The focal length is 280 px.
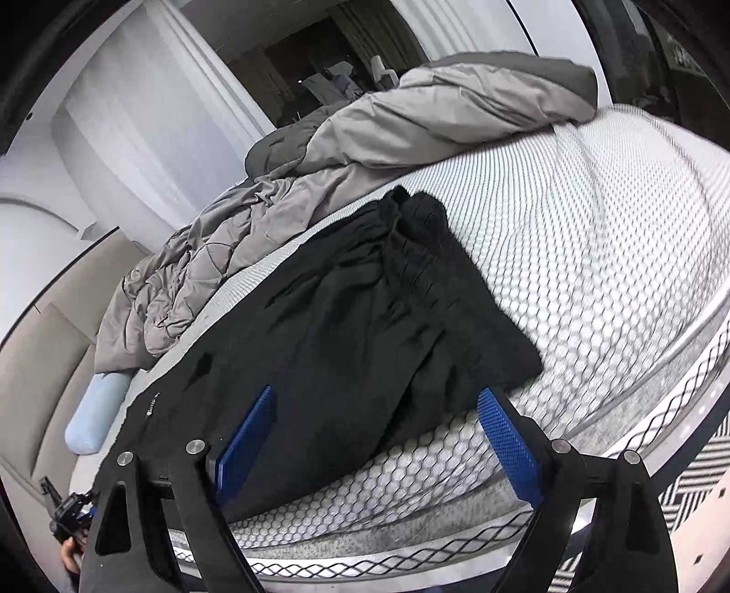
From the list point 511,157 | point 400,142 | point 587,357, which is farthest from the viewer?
point 400,142

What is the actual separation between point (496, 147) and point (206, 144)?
2098 mm

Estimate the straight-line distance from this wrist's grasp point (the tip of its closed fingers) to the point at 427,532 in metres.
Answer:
0.101

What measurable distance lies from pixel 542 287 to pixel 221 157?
2.273 m

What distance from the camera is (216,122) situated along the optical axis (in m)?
1.447

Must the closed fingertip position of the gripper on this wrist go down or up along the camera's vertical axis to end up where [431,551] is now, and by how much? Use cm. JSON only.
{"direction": "down", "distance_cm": 10.6}

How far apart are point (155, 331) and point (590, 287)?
102.3 cm

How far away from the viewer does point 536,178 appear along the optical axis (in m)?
0.278

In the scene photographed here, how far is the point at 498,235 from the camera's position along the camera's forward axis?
254 mm

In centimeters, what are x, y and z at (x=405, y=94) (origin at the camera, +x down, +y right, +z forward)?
(-42.9, 6.0, 42.8)

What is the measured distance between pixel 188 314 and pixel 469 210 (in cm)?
80.5

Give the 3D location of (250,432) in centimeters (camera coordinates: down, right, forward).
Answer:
(4.1, -4.3, 8.4)

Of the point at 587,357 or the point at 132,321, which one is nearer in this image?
the point at 587,357

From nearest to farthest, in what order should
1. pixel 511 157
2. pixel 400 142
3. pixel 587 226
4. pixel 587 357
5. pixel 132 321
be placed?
1. pixel 587 357
2. pixel 587 226
3. pixel 511 157
4. pixel 400 142
5. pixel 132 321

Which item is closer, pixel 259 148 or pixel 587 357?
pixel 587 357

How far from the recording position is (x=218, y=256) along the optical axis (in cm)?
76.3

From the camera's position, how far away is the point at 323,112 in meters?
0.794

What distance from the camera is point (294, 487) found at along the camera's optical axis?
6.03 inches

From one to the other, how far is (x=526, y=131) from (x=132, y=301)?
1370mm

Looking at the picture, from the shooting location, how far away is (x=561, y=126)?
0.312 meters

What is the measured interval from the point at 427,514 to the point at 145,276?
1.210 meters

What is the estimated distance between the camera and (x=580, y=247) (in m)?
0.180

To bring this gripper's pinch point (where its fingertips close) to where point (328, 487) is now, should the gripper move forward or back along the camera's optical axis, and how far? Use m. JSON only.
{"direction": "forward", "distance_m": 0.030}

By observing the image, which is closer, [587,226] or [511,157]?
[587,226]

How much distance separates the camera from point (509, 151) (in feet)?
1.228

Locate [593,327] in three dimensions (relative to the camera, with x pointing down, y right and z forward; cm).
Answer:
(0.9, 13.3, 13.3)

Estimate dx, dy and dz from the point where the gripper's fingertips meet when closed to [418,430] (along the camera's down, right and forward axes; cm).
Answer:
(2.9, 2.3, 1.7)
